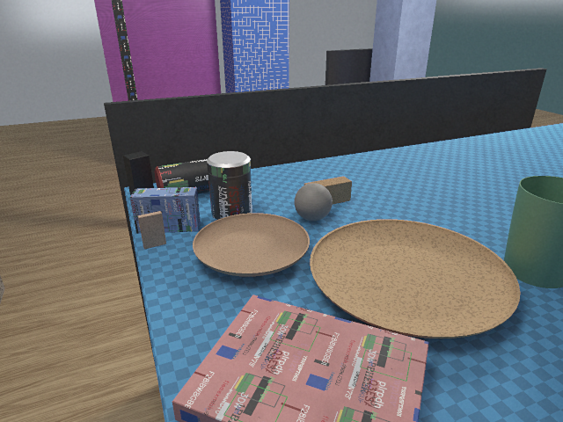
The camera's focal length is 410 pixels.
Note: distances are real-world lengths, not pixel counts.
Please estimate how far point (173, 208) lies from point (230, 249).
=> Approx. 12.3 cm
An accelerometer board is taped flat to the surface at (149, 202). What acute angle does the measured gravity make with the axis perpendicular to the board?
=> Approx. 90°
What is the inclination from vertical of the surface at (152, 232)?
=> Approx. 0°
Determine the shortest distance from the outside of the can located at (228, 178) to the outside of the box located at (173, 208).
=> Approx. 2.3 cm
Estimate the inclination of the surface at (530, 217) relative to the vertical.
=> Approx. 3°
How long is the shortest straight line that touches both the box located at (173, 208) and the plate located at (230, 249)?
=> Approx. 2.9 cm
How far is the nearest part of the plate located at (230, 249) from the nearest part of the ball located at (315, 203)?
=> Approx. 3.0 cm
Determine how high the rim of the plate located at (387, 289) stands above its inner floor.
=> Approx. 2.0 cm
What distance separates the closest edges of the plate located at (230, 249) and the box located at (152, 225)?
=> Approx. 5.4 cm
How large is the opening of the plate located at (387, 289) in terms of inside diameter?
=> Approx. 26.5 cm
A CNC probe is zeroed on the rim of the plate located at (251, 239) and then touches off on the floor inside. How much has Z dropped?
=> Approx. 1.8 cm
